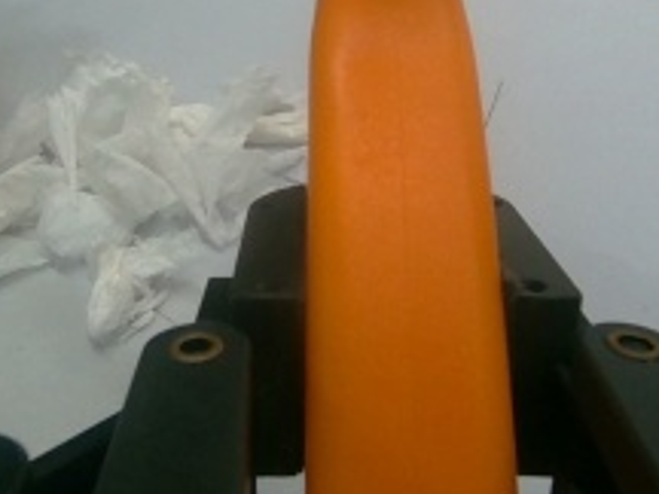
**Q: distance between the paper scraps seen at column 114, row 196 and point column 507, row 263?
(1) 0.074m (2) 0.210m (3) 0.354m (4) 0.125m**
(2)

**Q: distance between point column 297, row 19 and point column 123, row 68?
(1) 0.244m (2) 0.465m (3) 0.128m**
(3)

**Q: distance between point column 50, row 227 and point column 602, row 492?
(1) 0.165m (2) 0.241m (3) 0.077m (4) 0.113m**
(2)

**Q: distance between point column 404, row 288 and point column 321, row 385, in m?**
0.014m

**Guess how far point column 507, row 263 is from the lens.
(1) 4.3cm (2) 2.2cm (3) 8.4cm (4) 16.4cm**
(3)

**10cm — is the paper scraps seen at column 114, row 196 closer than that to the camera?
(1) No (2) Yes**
(1)

